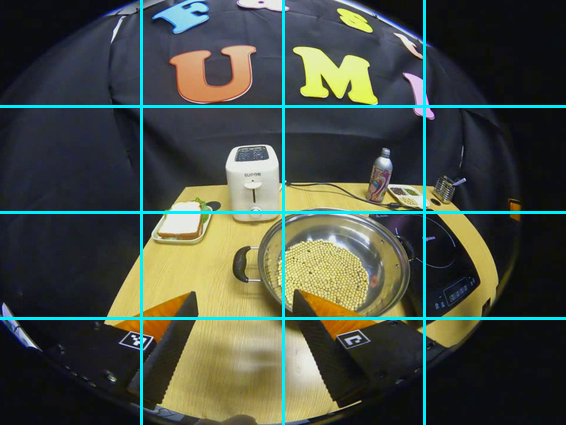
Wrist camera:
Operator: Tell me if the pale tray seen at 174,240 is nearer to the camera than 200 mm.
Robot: nope
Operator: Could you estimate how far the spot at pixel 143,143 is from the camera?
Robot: That's 509 mm.
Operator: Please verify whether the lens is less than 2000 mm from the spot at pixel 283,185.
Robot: yep
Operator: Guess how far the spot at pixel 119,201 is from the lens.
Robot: Looks like 467 mm.
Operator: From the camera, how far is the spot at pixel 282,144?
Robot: The spot at pixel 282,144 sits about 646 mm away.
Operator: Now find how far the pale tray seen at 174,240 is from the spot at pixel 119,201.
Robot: They're about 358 mm apart.
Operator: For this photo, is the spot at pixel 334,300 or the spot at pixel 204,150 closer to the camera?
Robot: I'd say the spot at pixel 334,300.
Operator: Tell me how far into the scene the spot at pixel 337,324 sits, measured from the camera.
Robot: Looks like 91 mm.
